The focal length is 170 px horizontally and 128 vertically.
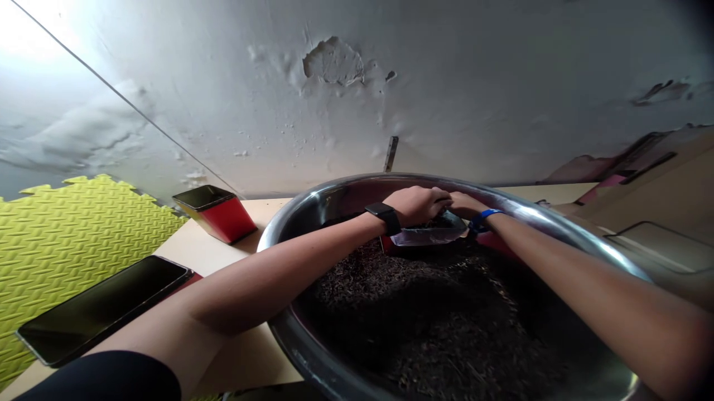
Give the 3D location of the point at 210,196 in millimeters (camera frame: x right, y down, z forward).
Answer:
(-407, -14, 515)

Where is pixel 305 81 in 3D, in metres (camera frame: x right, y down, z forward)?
(-0.119, -0.430, 0.474)

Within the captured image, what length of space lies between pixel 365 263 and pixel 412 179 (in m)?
0.343

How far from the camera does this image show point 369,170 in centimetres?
69.6

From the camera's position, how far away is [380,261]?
420 millimetres

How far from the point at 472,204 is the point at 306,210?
332mm

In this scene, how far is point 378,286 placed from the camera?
0.325m

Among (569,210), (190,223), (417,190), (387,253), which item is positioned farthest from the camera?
(569,210)

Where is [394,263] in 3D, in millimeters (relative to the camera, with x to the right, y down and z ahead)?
(105, 194, 406)

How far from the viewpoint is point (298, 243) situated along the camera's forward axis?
8.40 inches

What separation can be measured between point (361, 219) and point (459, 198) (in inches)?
8.35

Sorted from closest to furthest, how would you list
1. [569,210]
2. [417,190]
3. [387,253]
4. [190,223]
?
[417,190] < [387,253] < [190,223] < [569,210]

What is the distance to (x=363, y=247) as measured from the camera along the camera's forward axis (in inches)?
17.93

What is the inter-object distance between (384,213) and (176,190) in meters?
0.885

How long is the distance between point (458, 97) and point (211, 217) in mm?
830

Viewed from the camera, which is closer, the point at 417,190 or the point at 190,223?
the point at 417,190

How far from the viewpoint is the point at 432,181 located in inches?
20.61

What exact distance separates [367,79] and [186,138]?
1.962 ft

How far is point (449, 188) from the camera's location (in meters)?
0.506

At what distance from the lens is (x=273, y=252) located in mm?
199

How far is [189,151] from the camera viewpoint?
579 mm

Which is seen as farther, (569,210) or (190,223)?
(569,210)
